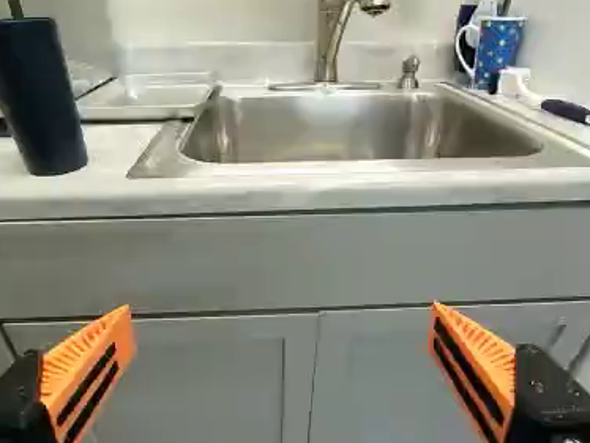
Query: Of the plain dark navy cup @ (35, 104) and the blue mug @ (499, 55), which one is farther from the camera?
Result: blue mug
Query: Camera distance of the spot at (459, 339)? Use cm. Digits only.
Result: 15.2
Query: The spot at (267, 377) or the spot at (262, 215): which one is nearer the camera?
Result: spot at (262, 215)
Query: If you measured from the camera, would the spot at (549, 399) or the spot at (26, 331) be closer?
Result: spot at (549, 399)
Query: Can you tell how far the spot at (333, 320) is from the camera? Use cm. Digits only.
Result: 56.2
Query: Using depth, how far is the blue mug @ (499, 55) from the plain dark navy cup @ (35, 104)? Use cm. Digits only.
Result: 86.5
